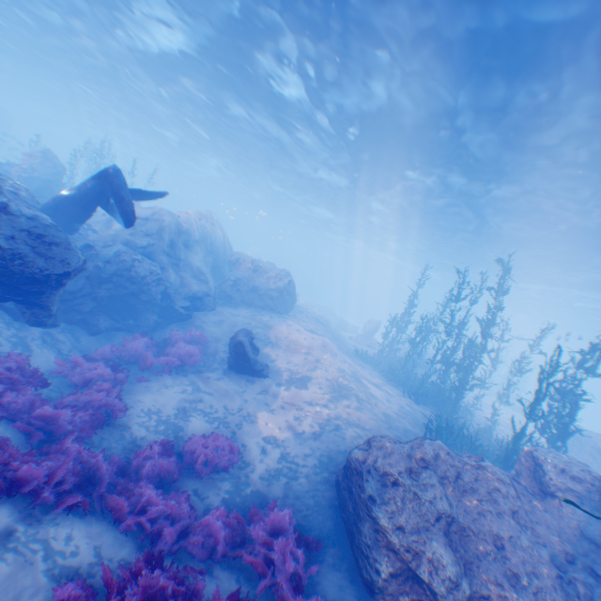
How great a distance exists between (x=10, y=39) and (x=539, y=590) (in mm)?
45557

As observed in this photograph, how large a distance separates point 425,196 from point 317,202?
1542cm

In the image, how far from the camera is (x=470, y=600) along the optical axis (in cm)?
530

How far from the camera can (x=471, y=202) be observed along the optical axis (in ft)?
66.4

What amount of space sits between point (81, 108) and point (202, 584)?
51.9 meters

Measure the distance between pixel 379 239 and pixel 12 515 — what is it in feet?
133

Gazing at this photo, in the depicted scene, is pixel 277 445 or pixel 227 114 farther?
pixel 227 114

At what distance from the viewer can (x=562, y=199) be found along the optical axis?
16.0 m

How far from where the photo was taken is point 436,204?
22.8m

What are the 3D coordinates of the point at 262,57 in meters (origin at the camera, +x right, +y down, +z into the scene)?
(-1.89, -12.05, 14.91)

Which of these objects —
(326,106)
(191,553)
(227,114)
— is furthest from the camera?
(227,114)

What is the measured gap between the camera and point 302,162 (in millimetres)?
25719

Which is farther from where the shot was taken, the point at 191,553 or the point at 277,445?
the point at 277,445

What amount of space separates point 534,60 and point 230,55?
1378 cm

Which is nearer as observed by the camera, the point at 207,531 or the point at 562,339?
the point at 207,531

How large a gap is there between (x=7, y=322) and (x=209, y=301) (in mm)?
8294

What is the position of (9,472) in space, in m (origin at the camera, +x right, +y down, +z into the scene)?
(-4.68, 2.78, 4.84)

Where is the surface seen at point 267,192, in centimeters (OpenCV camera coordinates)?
(-450, -1463, 4053)

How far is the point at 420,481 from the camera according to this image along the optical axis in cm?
639

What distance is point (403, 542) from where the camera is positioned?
5535 mm

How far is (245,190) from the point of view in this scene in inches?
1764

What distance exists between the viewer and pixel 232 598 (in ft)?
14.9

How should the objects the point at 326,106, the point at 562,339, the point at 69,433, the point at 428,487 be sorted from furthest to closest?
the point at 562,339, the point at 326,106, the point at 69,433, the point at 428,487
